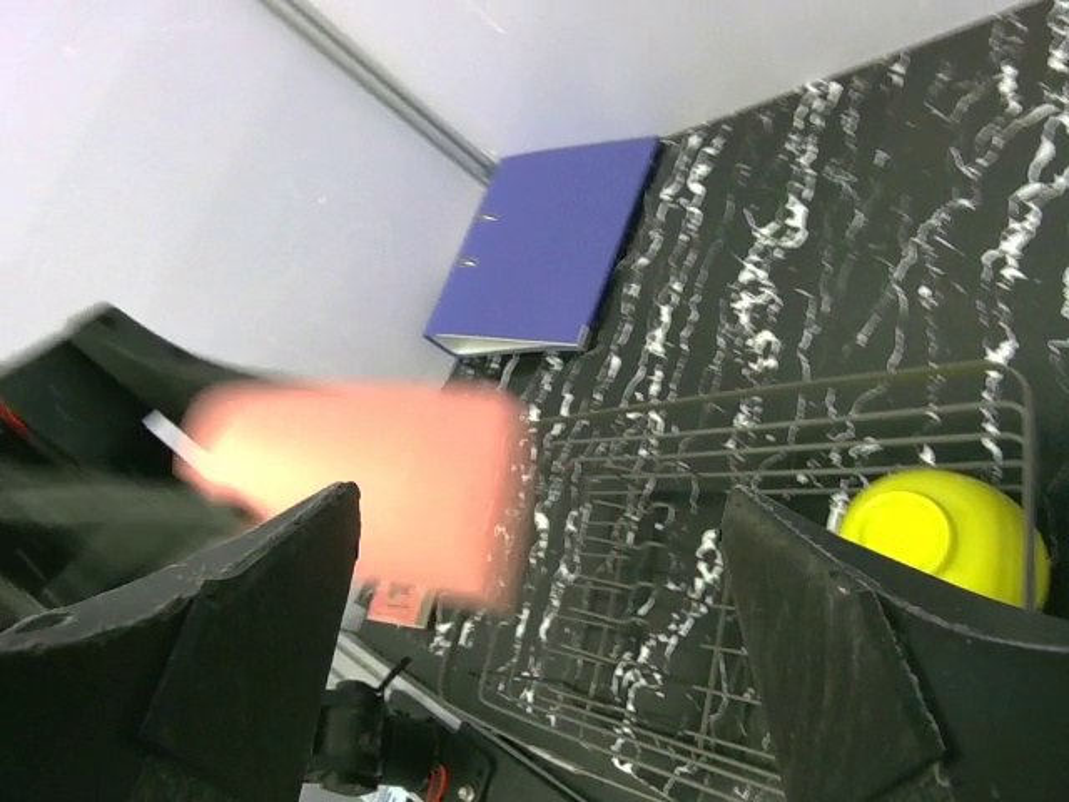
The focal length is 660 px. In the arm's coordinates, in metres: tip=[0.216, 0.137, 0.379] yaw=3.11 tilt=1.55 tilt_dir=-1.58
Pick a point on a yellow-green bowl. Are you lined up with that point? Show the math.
Yellow-green bowl: at (941, 522)
Where the gripper would land if it went straight down: (1005, 739)
Gap right in the image: about 0.028 m, after correcting for the viewing angle (in raw pixels, the point is left of the landing spot)
Gap up in the image: about 0.090 m
Image right, in the arm's axes = (cos(yaw), sin(yaw)) = (cos(3.11), sin(3.11)) = (-1.000, 0.032)
Image up, in the arm's axes = (-sin(yaw), cos(yaw)) = (-0.032, -1.000)
Move = gap right * image right + gap up * image up = 0.028 * (-1.000, 0.032) + 0.090 * (-0.032, -1.000) = (-0.031, -0.089) m
New position = tip + move = (0.216, 0.137) + (-0.031, -0.089) = (0.185, 0.048) m
Length of the move = sqrt((-0.031)^2 + (-0.089)^2) = 0.094 m
Lined up (within 0.02 m)? 0.094 >= 0.02, so no
